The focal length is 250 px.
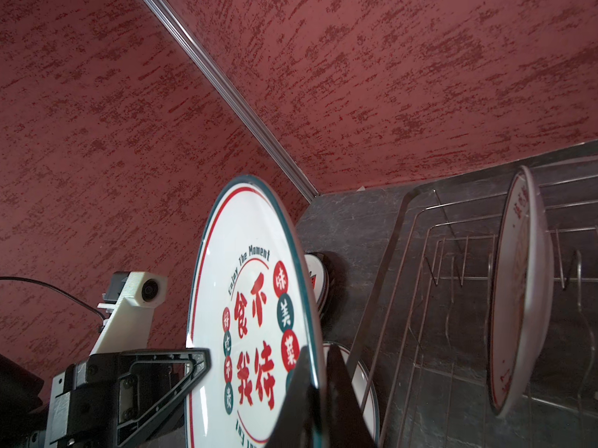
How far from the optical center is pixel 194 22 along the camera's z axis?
62.9 centimetres

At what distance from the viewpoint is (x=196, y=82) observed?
70.3 cm

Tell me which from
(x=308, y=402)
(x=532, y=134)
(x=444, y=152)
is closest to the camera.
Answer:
(x=308, y=402)

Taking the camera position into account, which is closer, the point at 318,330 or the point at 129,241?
the point at 318,330

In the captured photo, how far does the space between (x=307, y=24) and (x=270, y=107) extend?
0.268 meters

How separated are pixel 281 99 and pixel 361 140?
230mm

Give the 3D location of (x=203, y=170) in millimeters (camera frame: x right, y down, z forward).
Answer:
(-261, -140, 715)

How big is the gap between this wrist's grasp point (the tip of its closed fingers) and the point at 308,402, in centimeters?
2.4

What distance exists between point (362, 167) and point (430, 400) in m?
0.496

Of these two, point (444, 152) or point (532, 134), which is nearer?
point (532, 134)

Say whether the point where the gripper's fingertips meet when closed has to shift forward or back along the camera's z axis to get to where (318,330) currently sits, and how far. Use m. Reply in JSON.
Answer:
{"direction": "back", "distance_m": 0.017}

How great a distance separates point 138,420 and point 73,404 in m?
0.045

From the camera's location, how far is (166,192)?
669 millimetres

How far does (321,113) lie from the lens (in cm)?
58.7

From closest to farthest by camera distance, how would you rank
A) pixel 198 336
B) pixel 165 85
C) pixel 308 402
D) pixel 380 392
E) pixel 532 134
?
pixel 308 402, pixel 198 336, pixel 380 392, pixel 532 134, pixel 165 85

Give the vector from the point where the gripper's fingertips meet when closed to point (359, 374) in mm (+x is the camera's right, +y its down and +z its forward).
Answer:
(72, 129, 222)

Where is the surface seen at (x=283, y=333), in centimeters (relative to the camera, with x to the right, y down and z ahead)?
(-0.7, 5.1, 12.7)

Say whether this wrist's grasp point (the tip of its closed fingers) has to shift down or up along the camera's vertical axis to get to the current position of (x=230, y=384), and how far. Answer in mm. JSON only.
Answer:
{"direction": "down", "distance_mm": 57}

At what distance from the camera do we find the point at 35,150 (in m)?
0.546

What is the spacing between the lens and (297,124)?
2.216ft

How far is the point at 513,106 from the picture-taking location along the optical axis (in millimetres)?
343

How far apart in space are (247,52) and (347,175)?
0.379 metres

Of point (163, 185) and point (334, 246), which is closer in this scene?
point (334, 246)

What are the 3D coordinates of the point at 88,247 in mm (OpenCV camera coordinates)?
(-462, 47, 591)

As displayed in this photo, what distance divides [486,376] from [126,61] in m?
0.872

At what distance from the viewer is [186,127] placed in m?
0.691

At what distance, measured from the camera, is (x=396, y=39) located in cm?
37.1
